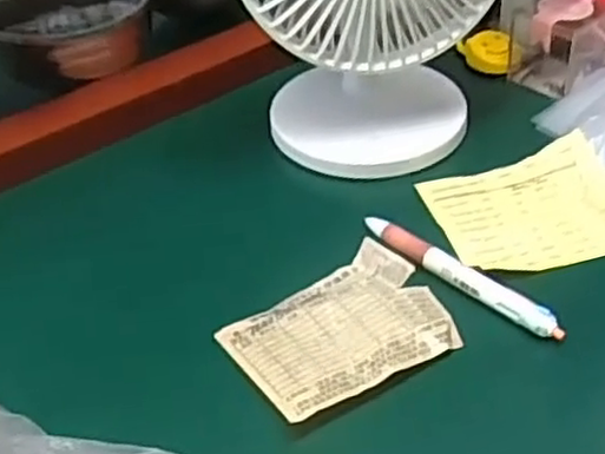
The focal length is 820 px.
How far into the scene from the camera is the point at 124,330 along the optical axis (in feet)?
2.07

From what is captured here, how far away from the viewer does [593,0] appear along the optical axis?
60.7 centimetres

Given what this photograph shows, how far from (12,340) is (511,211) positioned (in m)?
0.35

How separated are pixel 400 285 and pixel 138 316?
258 millimetres

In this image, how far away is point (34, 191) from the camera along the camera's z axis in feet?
1.93

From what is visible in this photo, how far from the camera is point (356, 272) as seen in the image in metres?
0.47

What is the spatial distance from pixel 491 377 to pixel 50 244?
0.33 metres

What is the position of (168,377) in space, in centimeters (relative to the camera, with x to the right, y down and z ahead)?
(-10.2, 11.7, 64.2)

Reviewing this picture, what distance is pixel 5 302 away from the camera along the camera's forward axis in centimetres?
58.9

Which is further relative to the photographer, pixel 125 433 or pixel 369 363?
pixel 125 433

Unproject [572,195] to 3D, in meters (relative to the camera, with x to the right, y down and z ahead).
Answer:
(0.172, -0.021, 0.515)

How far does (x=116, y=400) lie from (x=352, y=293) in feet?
0.86

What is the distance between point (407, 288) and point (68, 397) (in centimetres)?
29.7

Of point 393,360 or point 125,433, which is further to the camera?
point 125,433

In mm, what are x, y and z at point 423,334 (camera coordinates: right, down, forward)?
(63, 56, 420)

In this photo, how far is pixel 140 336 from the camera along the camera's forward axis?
63.6cm

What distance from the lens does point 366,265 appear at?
0.47m

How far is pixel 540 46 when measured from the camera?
592 millimetres

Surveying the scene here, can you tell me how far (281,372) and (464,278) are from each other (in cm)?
11.5

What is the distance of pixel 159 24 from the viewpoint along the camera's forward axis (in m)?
0.72
